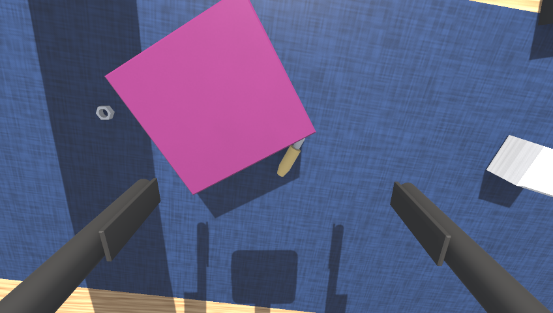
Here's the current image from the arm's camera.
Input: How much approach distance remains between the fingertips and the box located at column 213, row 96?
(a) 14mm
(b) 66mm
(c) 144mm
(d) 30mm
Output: d
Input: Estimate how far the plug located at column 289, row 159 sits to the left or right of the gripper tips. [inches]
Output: Right: 0.4in
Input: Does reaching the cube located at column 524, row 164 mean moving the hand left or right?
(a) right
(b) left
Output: a
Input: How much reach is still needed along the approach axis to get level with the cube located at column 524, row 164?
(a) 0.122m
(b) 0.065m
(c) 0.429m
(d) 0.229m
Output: b
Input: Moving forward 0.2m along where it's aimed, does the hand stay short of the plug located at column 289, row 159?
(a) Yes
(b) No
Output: b
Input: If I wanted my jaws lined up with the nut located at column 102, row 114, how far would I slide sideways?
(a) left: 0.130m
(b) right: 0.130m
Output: a
